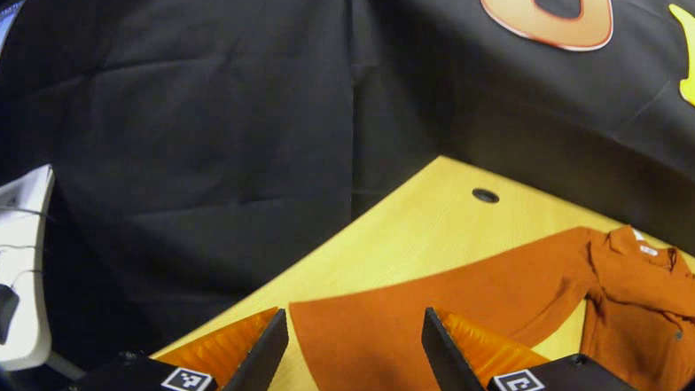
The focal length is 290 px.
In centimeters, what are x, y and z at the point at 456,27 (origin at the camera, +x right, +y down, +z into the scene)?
(21.8, -39.6, 45.5)

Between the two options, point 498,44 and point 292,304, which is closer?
point 292,304

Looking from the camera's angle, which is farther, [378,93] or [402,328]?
[378,93]

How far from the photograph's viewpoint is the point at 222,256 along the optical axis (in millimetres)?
635

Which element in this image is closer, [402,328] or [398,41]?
[402,328]

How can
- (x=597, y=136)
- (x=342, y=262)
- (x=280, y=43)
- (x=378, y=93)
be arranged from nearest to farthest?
(x=342, y=262)
(x=597, y=136)
(x=280, y=43)
(x=378, y=93)

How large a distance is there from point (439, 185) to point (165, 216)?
57.9 centimetres

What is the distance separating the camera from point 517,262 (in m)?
0.296

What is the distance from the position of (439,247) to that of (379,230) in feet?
0.259

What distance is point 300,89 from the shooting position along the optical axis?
1.855 ft

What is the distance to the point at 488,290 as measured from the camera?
258 millimetres

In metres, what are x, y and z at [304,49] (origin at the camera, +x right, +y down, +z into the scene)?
(-0.096, -0.356, 0.530)

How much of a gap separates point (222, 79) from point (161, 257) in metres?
0.481

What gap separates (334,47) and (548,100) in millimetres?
467

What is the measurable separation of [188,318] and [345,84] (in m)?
0.832

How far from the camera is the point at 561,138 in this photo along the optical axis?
1.438 ft

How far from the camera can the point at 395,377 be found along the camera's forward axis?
172 millimetres

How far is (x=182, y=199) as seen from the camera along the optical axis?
0.545m

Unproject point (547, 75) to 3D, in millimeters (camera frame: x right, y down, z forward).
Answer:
(378, -266, 398)

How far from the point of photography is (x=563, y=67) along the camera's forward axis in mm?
371

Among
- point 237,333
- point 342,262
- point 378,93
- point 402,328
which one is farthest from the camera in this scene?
point 378,93

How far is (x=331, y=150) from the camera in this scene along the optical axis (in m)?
0.654

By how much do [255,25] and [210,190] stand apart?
16.14 inches
